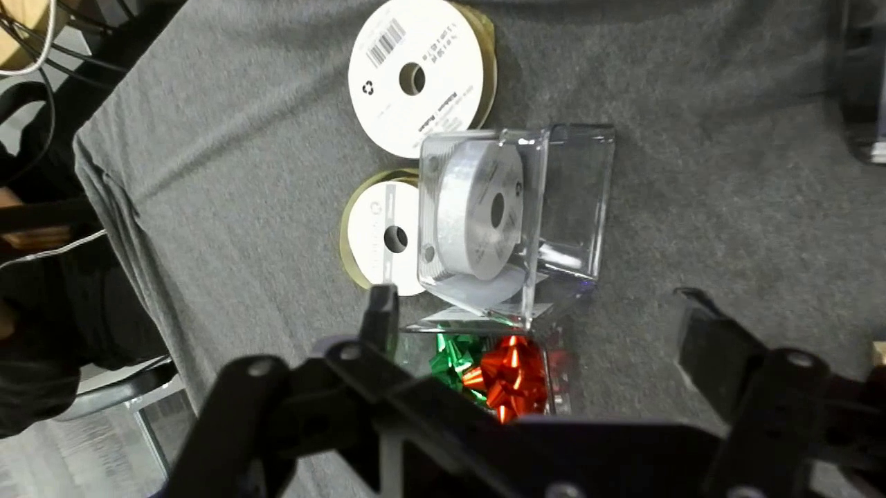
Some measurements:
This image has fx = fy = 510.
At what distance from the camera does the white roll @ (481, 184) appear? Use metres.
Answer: 0.257 metres from the camera.
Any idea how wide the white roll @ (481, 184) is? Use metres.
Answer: 0.045 metres
